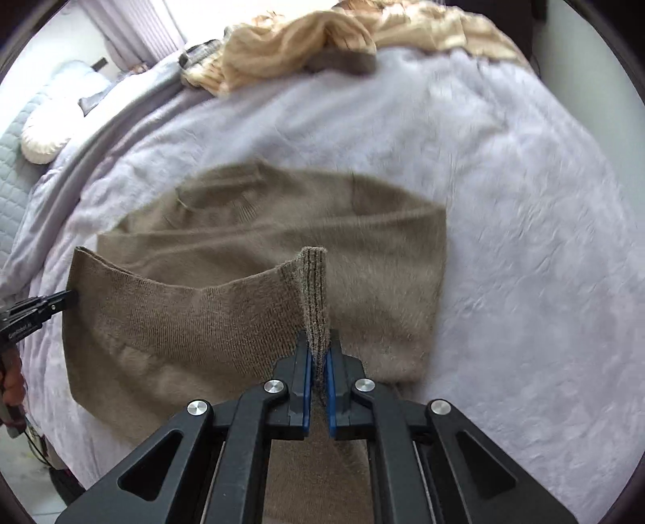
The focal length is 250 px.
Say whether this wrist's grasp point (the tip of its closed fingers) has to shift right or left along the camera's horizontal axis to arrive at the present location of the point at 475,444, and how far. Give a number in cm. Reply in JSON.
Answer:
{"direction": "right", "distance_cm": 4.3}

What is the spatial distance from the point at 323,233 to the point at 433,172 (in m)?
0.145

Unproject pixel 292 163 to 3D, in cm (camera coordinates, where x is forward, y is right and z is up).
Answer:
(27.3, -2.9, 13.2)

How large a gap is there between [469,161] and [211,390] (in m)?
0.354

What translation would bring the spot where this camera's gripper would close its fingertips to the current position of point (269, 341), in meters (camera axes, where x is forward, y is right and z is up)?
(0.017, -0.030, -0.004)

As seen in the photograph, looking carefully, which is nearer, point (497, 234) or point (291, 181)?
point (497, 234)

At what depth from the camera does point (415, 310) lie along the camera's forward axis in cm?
17.7

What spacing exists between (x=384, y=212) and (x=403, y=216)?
0.019 m

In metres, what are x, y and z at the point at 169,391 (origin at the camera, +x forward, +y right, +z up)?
(0.172, -0.129, -0.102)

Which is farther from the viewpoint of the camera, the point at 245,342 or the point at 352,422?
the point at 245,342

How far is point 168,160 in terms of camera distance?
13.42 inches

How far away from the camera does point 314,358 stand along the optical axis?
0.093 meters

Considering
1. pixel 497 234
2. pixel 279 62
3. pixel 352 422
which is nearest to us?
pixel 352 422

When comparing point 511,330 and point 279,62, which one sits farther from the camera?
point 279,62

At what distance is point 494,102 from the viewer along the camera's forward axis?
0.267 metres

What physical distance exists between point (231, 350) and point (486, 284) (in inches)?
8.92

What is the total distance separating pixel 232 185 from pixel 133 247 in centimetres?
17.0

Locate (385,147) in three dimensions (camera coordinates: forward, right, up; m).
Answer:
(0.252, 0.080, 0.148)

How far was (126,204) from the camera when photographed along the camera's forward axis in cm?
33.7

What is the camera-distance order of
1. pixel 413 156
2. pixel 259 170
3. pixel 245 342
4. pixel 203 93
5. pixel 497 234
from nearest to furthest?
pixel 245 342
pixel 497 234
pixel 413 156
pixel 259 170
pixel 203 93

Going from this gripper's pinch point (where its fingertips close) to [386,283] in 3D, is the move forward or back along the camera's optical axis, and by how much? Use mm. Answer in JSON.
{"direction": "forward", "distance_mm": 67}

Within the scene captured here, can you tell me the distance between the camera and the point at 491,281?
0.645 ft

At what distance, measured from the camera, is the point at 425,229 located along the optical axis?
20.9 centimetres

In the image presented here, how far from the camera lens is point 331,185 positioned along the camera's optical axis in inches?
9.88

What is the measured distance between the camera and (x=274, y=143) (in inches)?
10.99

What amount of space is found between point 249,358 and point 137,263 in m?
0.240

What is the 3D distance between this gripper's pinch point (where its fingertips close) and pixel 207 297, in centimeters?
8.4
